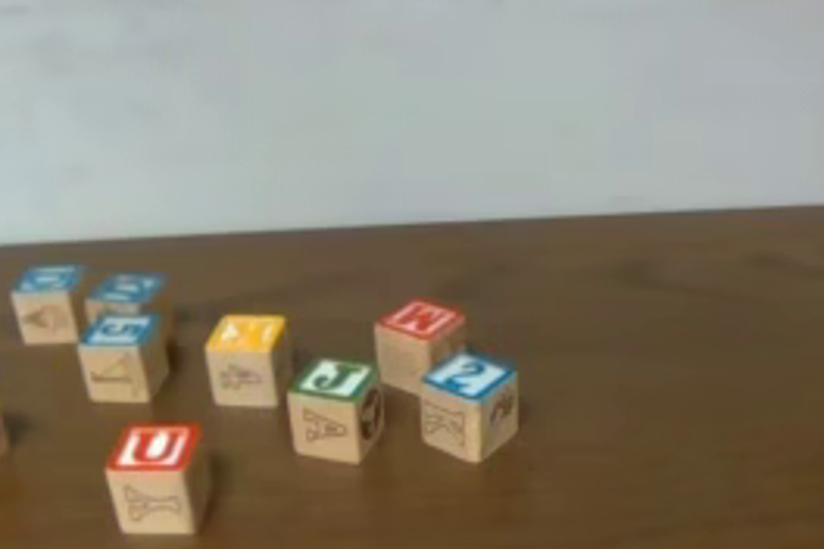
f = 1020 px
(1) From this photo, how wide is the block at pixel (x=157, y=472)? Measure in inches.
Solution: Approximately 1.4 inches.
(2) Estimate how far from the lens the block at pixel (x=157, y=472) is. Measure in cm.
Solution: Roughly 37.0 centimetres.
